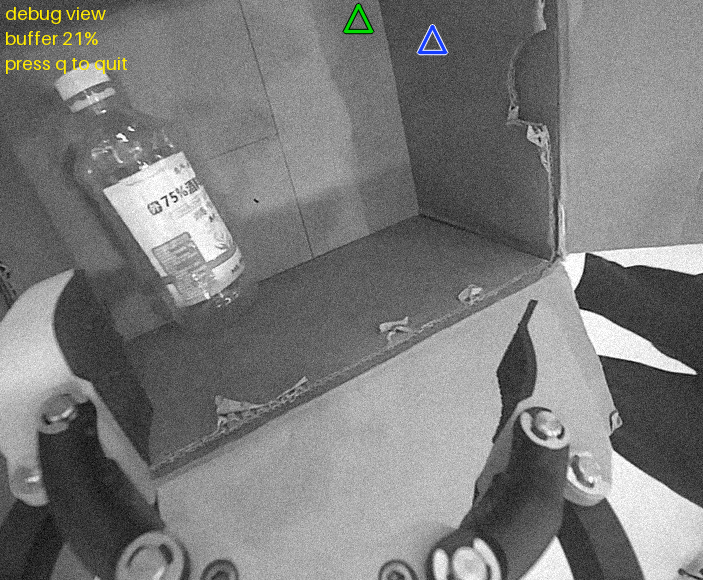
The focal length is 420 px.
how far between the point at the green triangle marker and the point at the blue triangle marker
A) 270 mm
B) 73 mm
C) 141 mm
B
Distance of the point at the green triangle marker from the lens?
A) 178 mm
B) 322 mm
B
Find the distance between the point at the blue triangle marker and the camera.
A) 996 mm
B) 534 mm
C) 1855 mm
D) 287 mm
D
